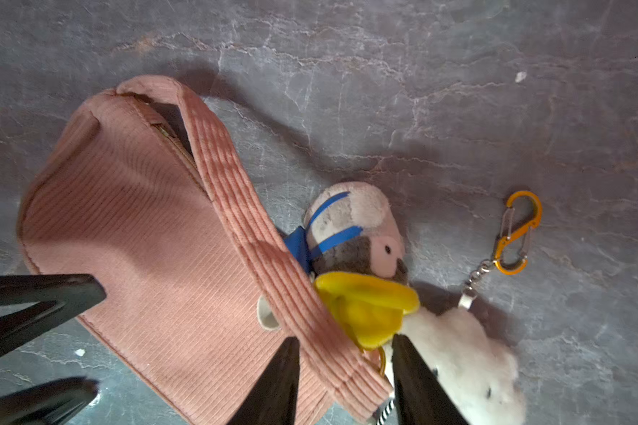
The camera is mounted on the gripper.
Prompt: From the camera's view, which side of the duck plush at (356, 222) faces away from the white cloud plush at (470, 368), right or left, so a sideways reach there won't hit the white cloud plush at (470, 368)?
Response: left

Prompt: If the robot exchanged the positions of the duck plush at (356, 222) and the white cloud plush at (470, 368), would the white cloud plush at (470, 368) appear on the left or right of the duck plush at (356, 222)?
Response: left

